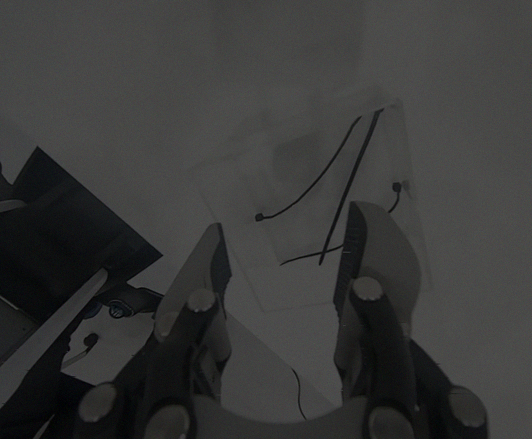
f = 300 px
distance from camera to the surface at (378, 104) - 143 mm
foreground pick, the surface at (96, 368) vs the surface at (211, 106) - the surface at (211, 106)
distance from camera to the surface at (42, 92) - 184 mm
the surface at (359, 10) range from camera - 126 mm
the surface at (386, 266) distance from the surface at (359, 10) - 112 mm
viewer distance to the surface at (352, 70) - 138 mm
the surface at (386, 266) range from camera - 88 mm
